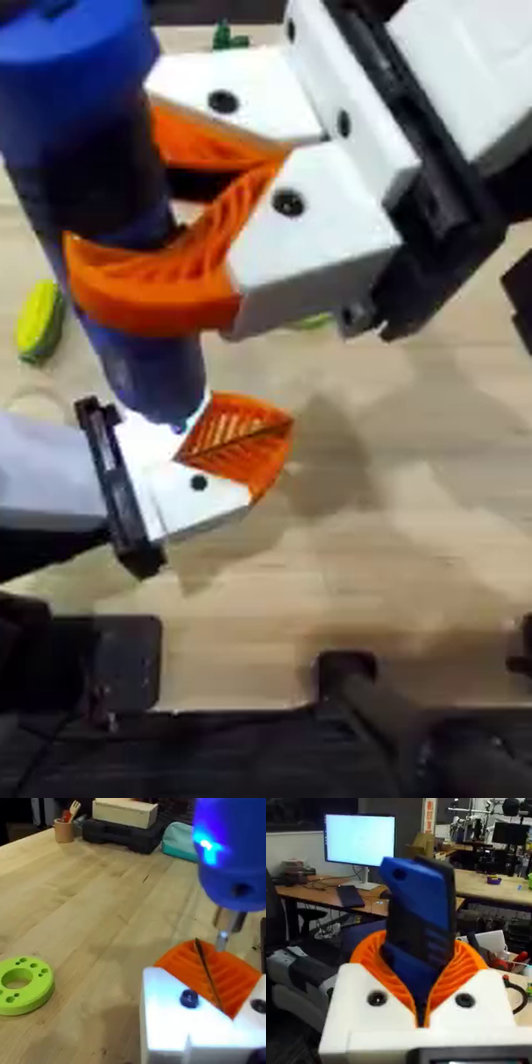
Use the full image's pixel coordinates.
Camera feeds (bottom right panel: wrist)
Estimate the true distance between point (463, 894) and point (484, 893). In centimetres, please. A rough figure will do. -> approx. 17 centimetres
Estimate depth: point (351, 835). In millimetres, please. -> approx. 1972 millimetres
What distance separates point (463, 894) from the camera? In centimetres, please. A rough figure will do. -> approx. 211 centimetres
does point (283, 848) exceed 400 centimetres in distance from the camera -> no
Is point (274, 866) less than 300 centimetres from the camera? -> yes
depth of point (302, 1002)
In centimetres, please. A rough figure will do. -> approx. 49 centimetres
